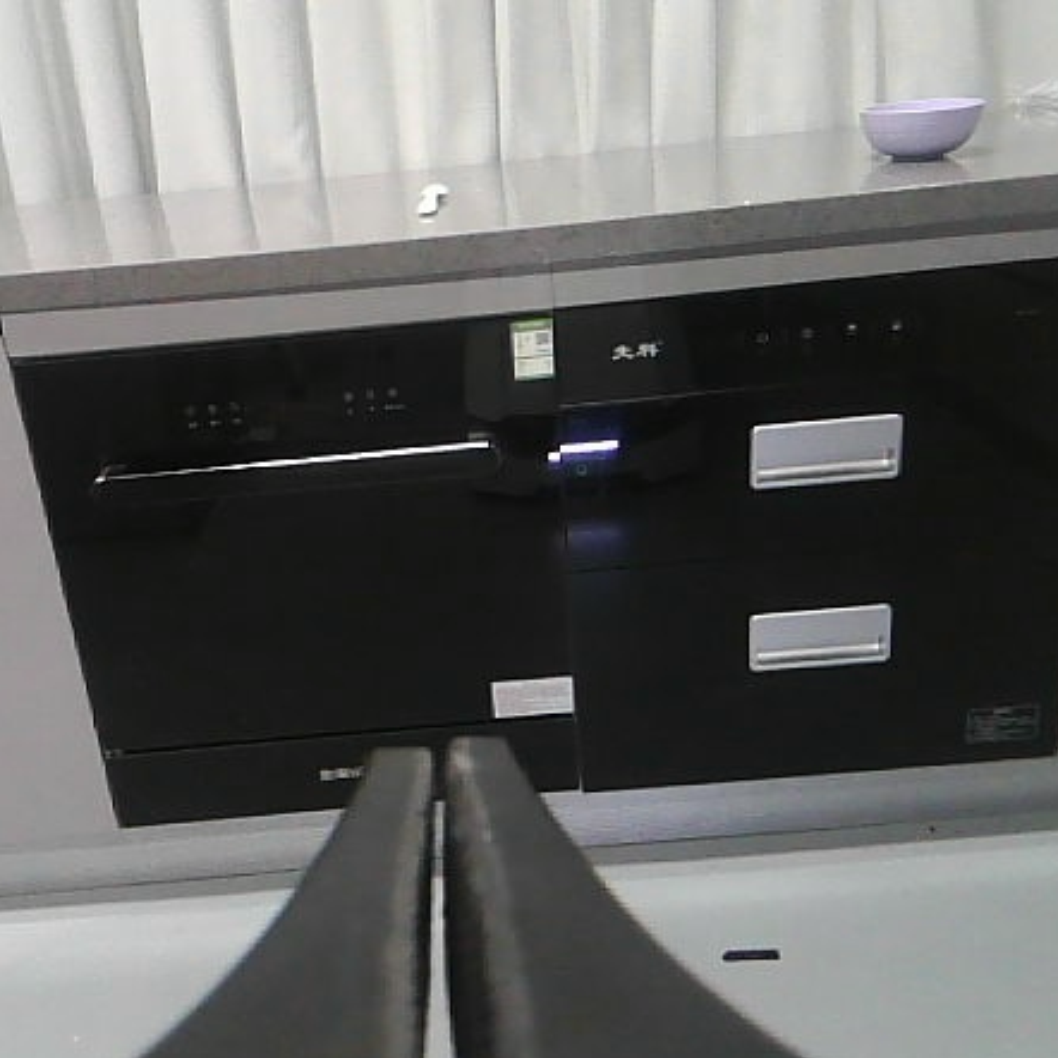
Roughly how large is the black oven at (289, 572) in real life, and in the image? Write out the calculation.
Actual span ≈ 56.5 cm
Endpoints: (66, 592), (560, 549)
Apparent span = √((560 − 66)² + (592 − 549)²) = 496 px
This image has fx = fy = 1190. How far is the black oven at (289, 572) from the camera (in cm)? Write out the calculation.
Depth = focal length × actual span ÷ apparent span = 1190 × 56.5 ÷ 496 = 135.6 cm
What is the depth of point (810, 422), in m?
1.30
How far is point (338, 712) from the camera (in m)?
1.44
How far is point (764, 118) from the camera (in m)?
1.78
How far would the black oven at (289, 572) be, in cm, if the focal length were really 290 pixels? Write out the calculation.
Depth = focal length × actual span ÷ apparent span = 290 × 56.5 ÷ 496 = 33.0 cm
